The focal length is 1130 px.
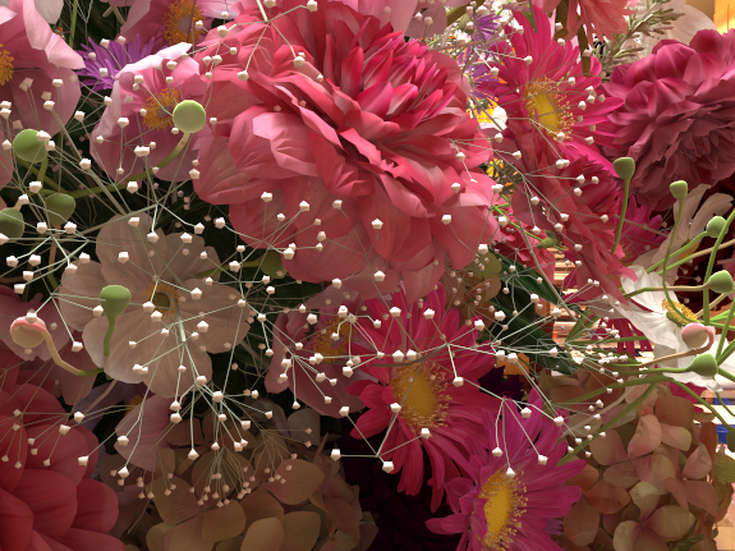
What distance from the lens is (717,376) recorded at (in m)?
6.88

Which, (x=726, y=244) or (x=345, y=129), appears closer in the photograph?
(x=345, y=129)

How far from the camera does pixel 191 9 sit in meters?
0.42

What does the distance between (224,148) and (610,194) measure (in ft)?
0.58

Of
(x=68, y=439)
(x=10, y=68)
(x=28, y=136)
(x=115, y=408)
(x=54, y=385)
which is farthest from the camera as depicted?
(x=115, y=408)

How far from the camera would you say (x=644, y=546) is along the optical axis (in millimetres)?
493

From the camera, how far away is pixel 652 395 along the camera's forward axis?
51 cm

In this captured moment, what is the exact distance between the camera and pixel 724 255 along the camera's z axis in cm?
57

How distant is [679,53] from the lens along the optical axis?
19.7 inches

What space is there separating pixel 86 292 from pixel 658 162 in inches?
11.4

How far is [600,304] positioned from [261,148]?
0.62ft

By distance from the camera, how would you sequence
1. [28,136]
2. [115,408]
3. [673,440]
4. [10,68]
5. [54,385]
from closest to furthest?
[28,136] < [10,68] < [54,385] < [115,408] < [673,440]

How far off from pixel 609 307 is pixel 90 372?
0.21 m

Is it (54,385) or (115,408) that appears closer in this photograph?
(54,385)

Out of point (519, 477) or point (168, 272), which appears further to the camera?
point (519, 477)

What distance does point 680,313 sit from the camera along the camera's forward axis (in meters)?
0.44

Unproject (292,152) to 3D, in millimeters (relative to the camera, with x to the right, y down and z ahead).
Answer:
(-21, -35, 322)

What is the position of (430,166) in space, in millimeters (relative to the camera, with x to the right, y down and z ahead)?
(20, -34, 352)

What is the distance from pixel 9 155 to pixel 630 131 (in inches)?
11.2

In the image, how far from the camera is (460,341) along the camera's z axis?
1.50ft

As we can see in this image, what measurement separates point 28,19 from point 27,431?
5.5 inches

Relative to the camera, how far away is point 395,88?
13.6 inches

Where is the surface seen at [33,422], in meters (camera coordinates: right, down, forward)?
(-0.11, 0.05, 0.39)
